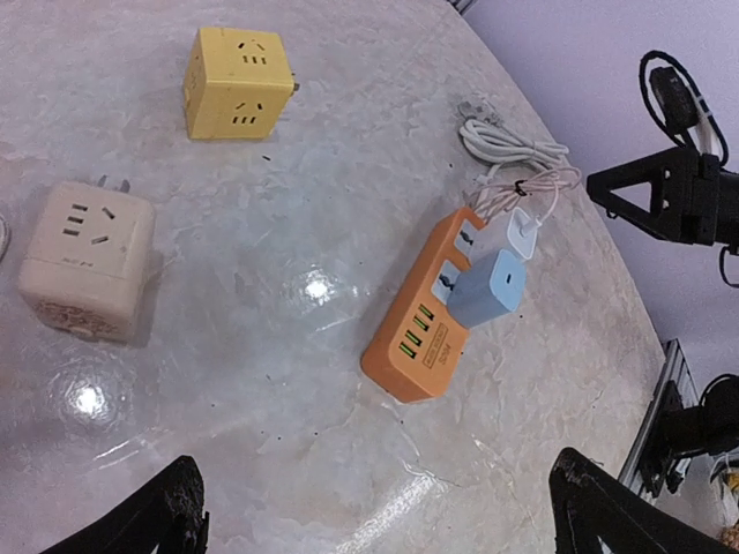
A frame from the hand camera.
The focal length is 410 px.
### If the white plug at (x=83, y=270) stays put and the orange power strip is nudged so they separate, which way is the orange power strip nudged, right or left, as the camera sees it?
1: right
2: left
1

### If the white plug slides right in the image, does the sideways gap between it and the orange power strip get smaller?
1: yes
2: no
1

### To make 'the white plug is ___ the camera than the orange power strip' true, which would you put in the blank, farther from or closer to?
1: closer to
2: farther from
1

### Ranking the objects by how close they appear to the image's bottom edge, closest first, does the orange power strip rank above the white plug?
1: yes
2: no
1

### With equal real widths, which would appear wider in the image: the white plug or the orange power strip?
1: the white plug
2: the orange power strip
1

